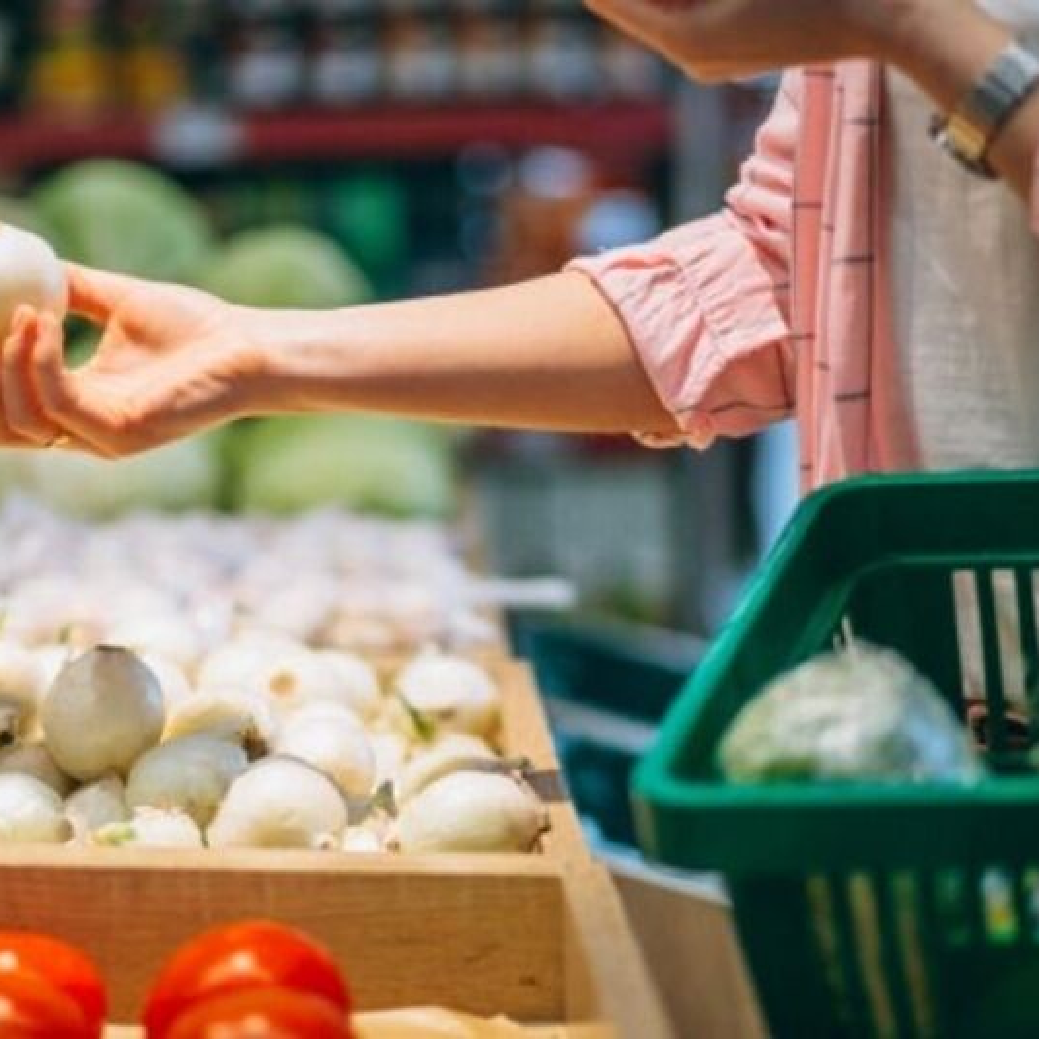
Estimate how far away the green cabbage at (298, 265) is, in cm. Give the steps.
Endpoints: (203, 272), (363, 273)
Physical size ≈ 28.0 cm
Size in pixels = √((363 - 203)² + (273 - 272)²) = 160 px
Focal length ≈ 2660 px
Distance = focal length × physical size / size in pixels = 2660 × 28.0 / 160 = 465.5 cm
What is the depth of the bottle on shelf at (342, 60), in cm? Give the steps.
Endpoints: (346, 25), (346, 105)
Physical size ≈ 16.5 cm
Size in pixels = 105 - 25 = 80 px
Distance = focal length × physical size / size in pixels = 2660 × 16.5 / 80 = 548.6 cm
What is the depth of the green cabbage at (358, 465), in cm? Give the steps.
Endpoints: (239, 464), (455, 469)
Physical size ≈ 34.0 cm
Size in pixels = √((455 - 239)² + (469 - 464)²) = 216 px
Distance = focal length × physical size / size in pixels = 2660 × 34.0 / 216 = 418.7 cm
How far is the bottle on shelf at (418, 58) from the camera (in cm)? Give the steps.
Endpoints: (421, 17), (421, 100)
Physical size ≈ 17.1 cm
Size in pixels = 100 - 17 = 83 px
Distance = focal length × physical size / size in pixels = 2660 × 17.1 / 83 = 548.0 cm
